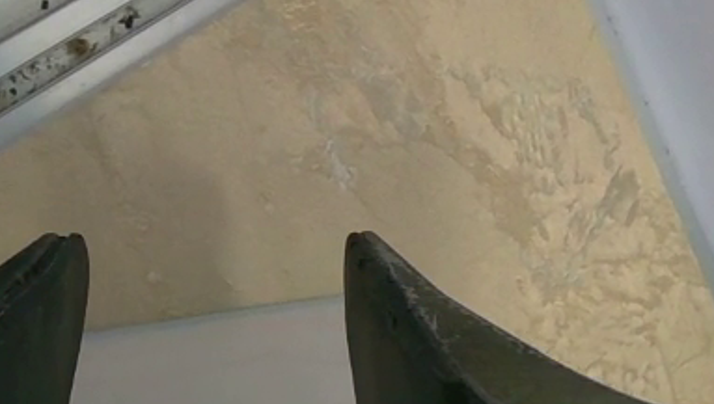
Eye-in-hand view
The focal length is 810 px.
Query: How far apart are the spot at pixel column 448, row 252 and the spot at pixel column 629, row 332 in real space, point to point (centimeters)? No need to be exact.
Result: 10 cm
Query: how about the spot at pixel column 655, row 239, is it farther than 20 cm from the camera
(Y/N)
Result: Y
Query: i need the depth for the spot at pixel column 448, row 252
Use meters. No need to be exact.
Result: 0.30 m
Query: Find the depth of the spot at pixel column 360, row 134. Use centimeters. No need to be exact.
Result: 28 cm
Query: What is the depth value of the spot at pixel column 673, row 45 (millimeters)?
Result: 351 mm
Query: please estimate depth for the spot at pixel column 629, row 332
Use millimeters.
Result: 361 mm
